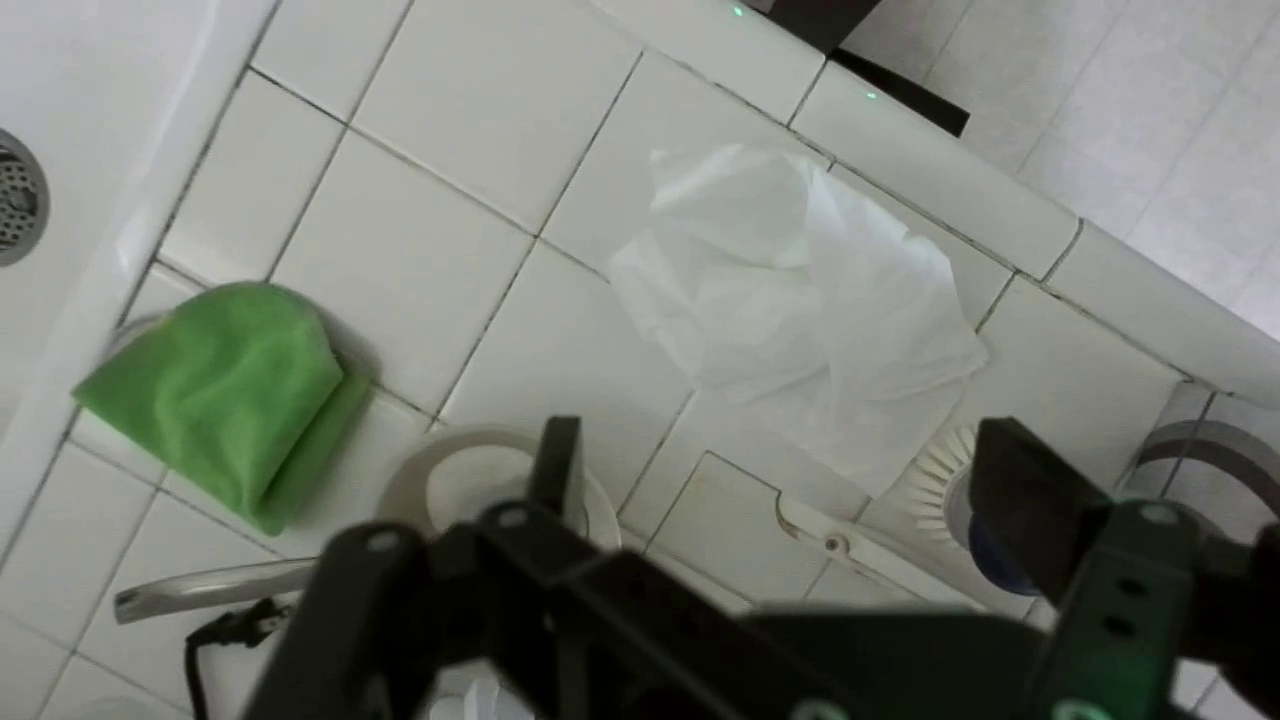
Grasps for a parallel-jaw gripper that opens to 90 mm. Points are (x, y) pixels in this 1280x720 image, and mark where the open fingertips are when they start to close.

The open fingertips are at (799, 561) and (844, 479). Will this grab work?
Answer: Yes

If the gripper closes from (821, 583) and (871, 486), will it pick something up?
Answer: Yes

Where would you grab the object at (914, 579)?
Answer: [[827, 566], [866, 505]]

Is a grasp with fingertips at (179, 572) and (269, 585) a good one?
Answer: No

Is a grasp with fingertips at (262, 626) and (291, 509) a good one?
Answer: No

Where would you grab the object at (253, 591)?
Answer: [[123, 527], [263, 637]]

